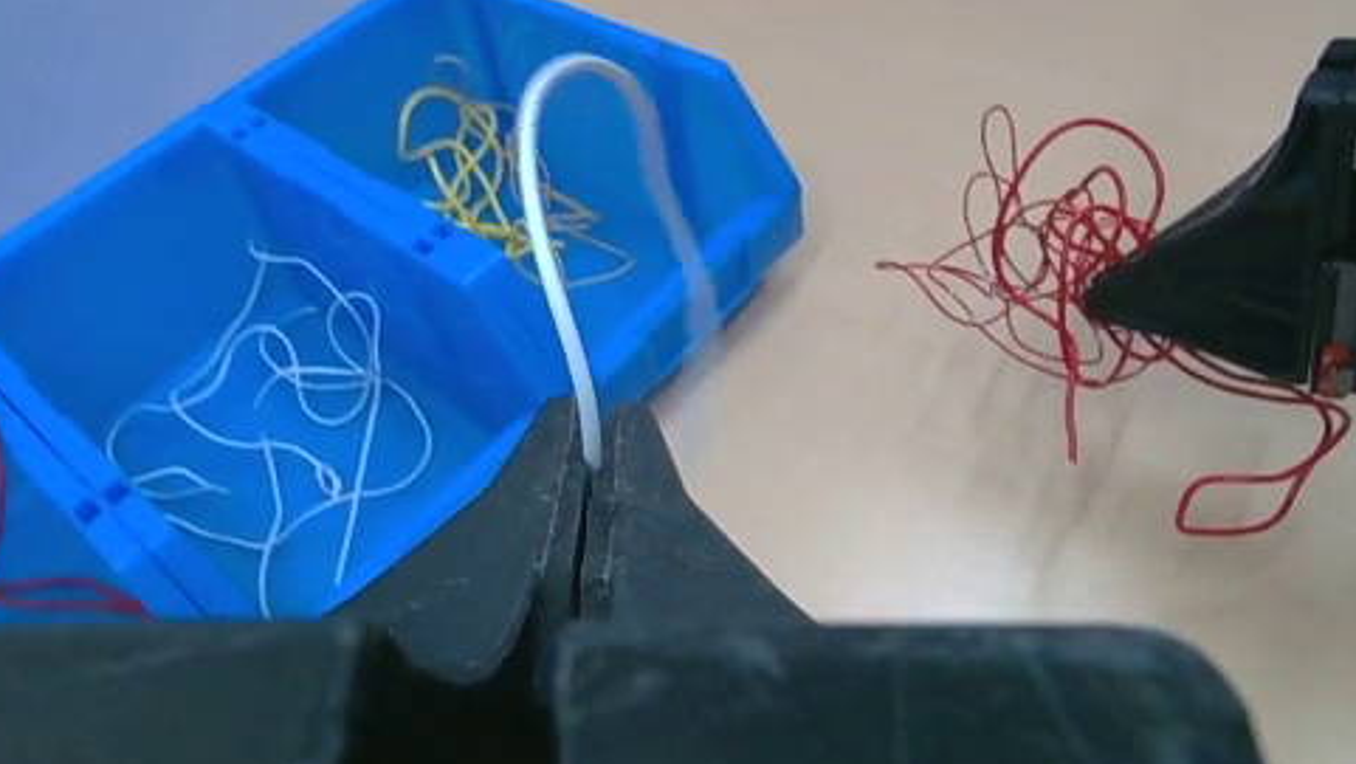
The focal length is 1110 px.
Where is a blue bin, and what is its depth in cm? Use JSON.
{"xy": [119, 325], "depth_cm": 52.7}
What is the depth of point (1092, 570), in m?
0.423
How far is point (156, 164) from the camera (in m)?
0.508
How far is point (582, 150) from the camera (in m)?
0.598
